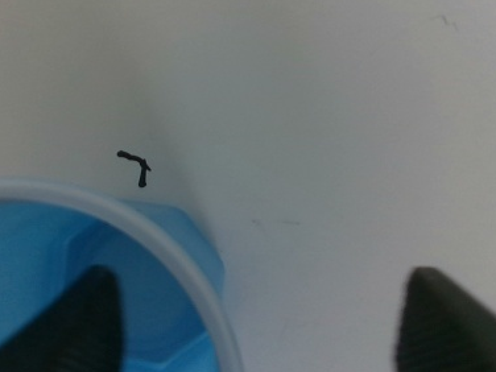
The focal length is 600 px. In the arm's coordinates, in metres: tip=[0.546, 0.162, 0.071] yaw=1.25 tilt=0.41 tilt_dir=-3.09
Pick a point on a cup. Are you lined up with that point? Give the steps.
Cup: at (19, 289)
Spot straight below the gripper: (283, 261)
Offset right in the image: about -0.069 m
Offset up in the image: about -0.006 m
Image right, in the arm's axes = (cos(yaw), sin(yaw)) = (cos(1.25), sin(1.25)) = (0.315, 0.949)
Image up, in the arm's axes = (-sin(yaw), cos(yaw)) = (-0.949, 0.315)
Move = offset right * image right + offset up * image up = -0.069 * (0.315, 0.949) + (-0.006) * (-0.949, 0.315) = (-0.016, -0.067) m
Goal = tip + move = (0.546, 0.162) + (-0.016, -0.067) = (0.530, 0.095) m
Distance to move = sqrt((-0.016)^2 + (-0.067)^2) = 0.069 m
Lined up (within 0.02 m)? 0.069 >= 0.02, so no
